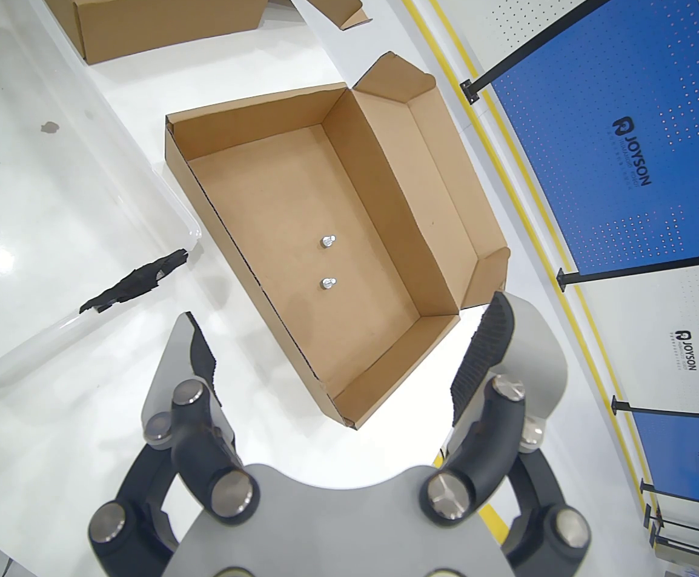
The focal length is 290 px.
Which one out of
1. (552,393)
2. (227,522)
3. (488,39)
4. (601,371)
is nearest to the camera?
(227,522)

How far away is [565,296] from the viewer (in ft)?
6.867

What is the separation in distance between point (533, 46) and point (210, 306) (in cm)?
195.0

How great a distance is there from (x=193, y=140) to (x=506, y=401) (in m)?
0.320

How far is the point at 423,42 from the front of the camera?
1.582m

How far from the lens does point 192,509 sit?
0.871ft

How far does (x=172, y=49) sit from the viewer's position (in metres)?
0.298

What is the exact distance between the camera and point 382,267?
1.367 feet

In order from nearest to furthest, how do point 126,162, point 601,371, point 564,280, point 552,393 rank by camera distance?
1. point 552,393
2. point 126,162
3. point 564,280
4. point 601,371

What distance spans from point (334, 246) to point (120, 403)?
0.267 m

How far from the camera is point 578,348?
7.059 ft

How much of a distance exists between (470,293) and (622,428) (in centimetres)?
317.8

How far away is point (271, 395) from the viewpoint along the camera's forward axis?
0.316 metres

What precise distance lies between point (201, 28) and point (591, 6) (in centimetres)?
179.6

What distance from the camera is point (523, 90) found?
1497 millimetres

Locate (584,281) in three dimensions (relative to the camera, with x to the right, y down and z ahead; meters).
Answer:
(1.657, -0.037, 1.974)

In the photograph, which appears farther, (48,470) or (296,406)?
(296,406)

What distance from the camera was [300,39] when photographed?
390 millimetres

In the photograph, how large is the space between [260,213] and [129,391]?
21.0 cm

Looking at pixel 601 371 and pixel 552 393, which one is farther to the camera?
pixel 601 371

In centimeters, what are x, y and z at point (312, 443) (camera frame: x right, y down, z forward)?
(-4.4, 17.9, 33.4)

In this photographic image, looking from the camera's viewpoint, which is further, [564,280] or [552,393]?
[564,280]

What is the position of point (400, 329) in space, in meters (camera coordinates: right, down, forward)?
(0.070, 0.062, 0.419)
